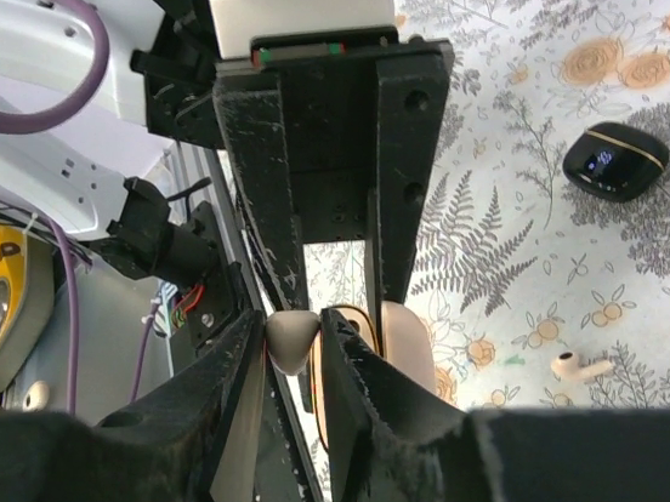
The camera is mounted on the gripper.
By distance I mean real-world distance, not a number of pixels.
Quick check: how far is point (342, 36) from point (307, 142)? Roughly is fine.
About 39 mm, straight-line.
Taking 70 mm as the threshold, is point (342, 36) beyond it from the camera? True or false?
true
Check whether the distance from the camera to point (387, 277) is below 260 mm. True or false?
true
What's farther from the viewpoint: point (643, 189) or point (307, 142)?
Point (643, 189).
